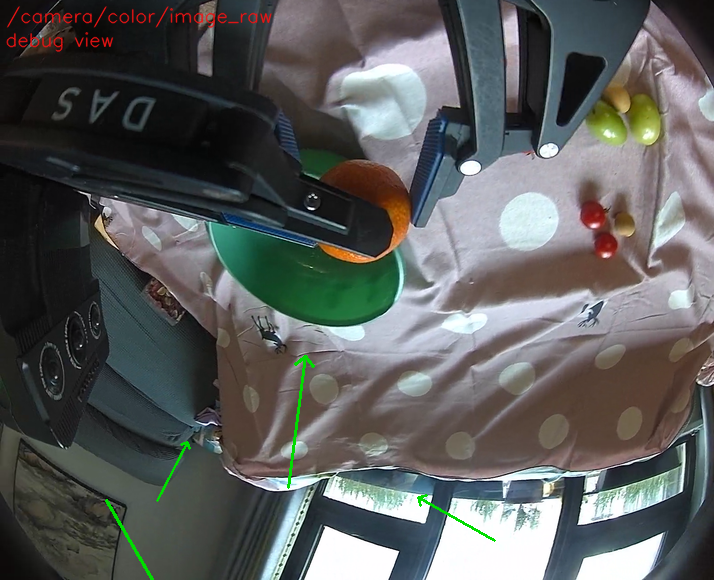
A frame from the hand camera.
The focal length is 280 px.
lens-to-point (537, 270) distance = 26cm
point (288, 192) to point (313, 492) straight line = 137cm
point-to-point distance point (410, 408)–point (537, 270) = 38cm
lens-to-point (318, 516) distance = 101cm
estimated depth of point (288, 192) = 6cm
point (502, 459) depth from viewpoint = 41cm
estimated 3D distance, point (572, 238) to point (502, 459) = 45cm
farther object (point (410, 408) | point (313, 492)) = Point (313, 492)
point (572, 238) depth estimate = 22cm
